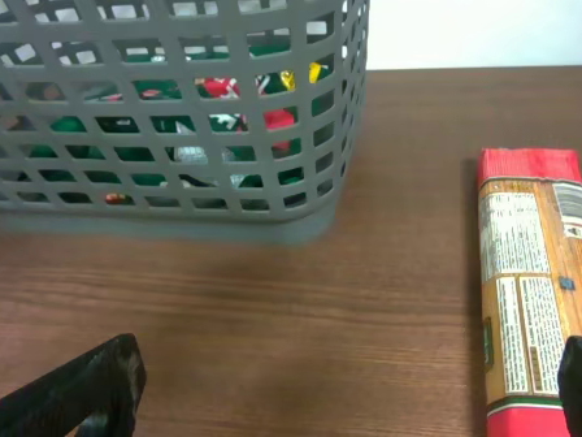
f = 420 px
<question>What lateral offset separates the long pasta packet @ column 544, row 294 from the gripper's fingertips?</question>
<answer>11.3 centimeters right.</answer>
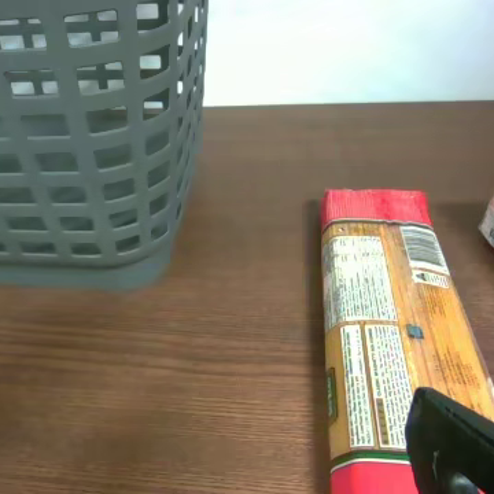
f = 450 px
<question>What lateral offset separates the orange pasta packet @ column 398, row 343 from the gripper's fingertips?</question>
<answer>11.7 centimeters right.</answer>
